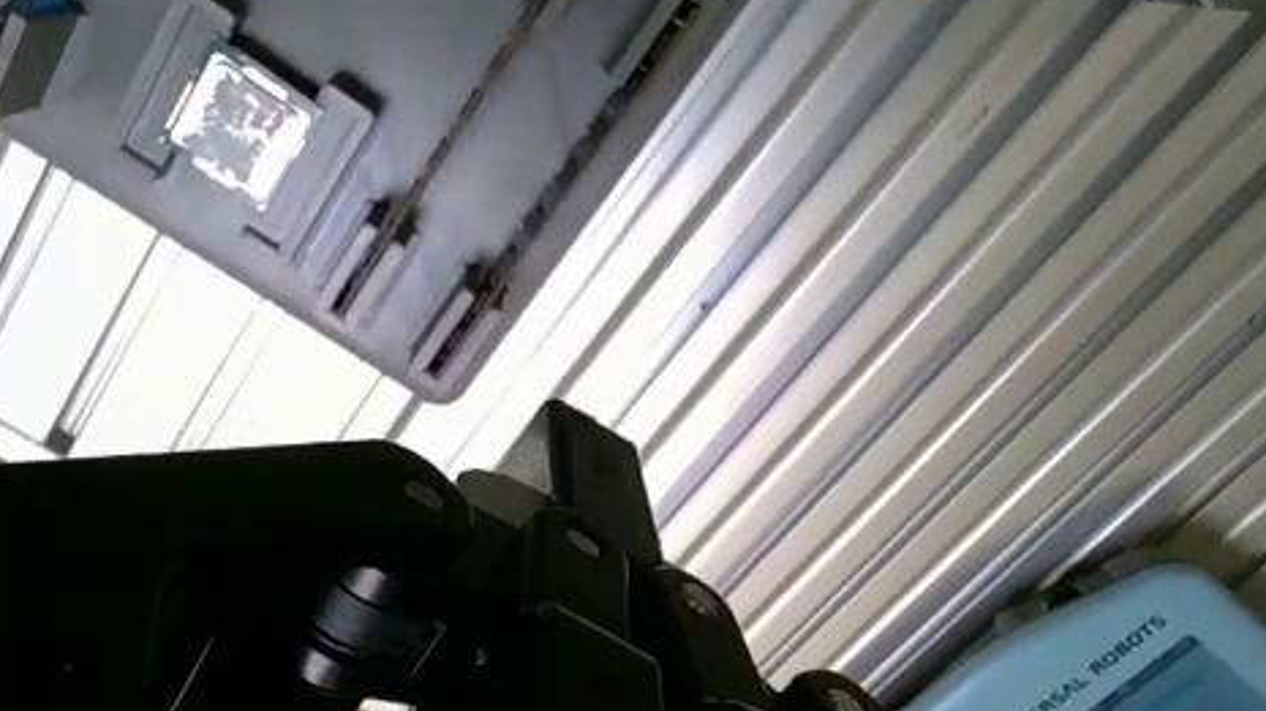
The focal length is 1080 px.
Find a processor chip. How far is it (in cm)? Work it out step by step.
Location: (240, 123)
Endpoints: (189, 90), (295, 161)
Span in the image = √((295 - 189)² + (161 - 90)²) = 128 px
Real span ≈ 3.6 cm
Distance from the camera = focal length · real span / span in the image = 1080 · 3.6 / 128 = 30.4 cm
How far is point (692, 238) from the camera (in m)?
0.354
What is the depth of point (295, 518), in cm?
9.7
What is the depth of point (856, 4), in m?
0.319
